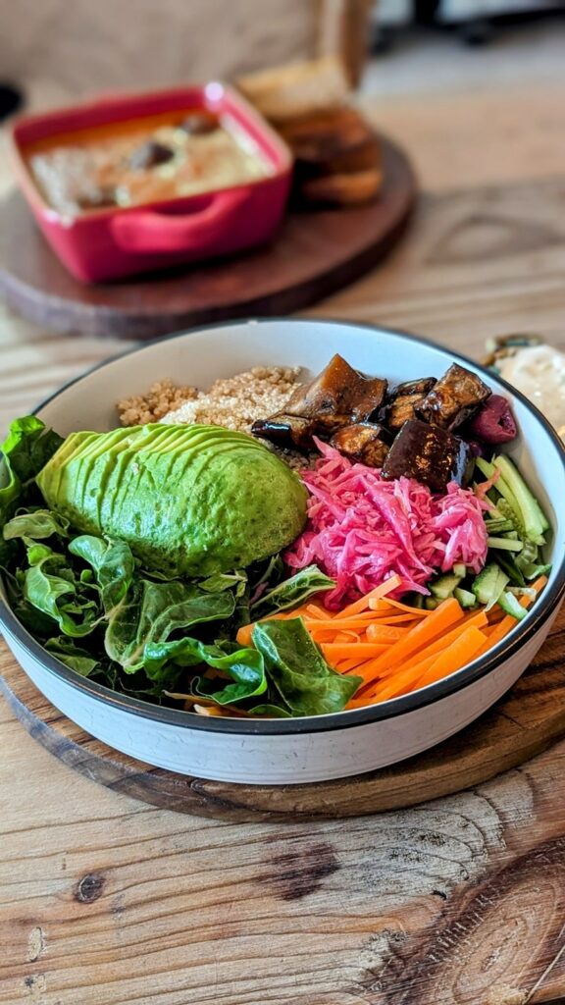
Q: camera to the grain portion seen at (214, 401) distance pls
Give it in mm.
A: approx. 612 mm
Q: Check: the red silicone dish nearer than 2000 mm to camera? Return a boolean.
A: true
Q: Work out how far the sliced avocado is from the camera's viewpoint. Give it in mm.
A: approx. 541 mm
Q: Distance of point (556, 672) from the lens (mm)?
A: approx. 538 mm
